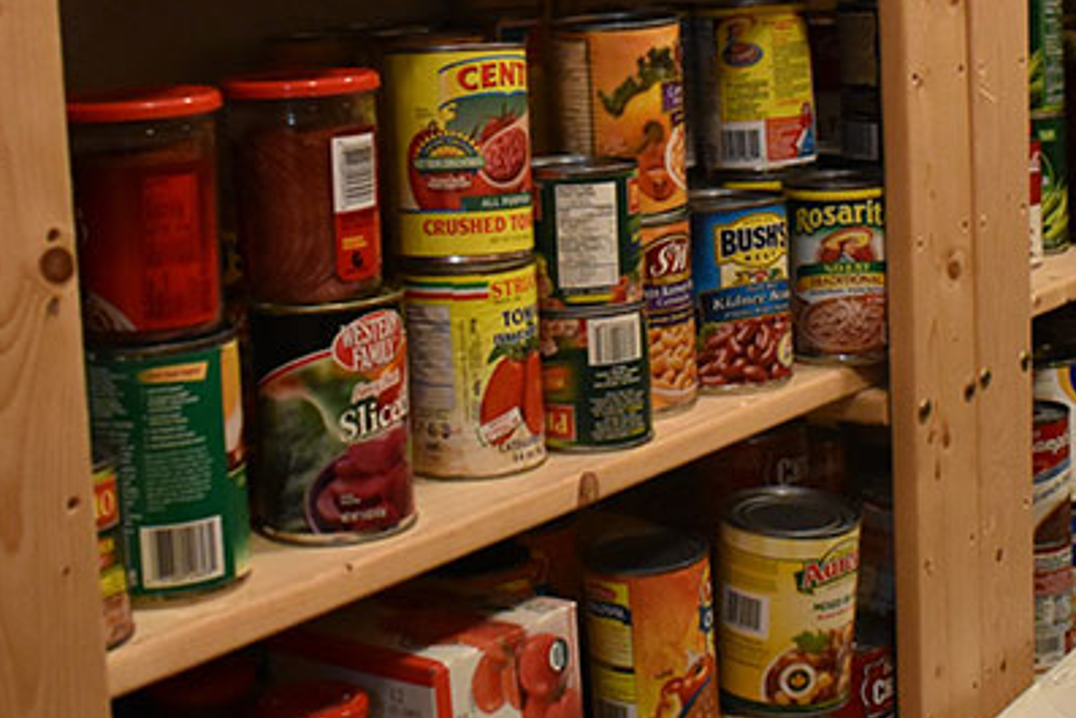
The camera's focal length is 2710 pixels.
How far are point (622, 619) and the canned food tin near (174, 459) from each other?
A. 0.38 m
B. 0.68 m
-> A
How far is the canned food tin near (174, 459) from me, looking through this camera?
A. 0.48 m
B. 1.24 m
C. 1.98 m
D. 0.77 m
-> B
Compare the depth of point (627, 47) and point (17, 285); which is closer to the camera?
A. point (627, 47)
B. point (17, 285)
-> B
At what distance from the camera does point (475, 220) appear?
A. 2.29 m
B. 1.39 m
C. 3.75 m
D. 6.15 m
-> B
how far away is point (622, 619) from the camera in this shot
A. 0.70 m
B. 1.54 m
-> B
Could you work out the distance between point (17, 285) and point (627, 47)?
A. 0.22 m
B. 0.49 m
C. 0.10 m
-> B
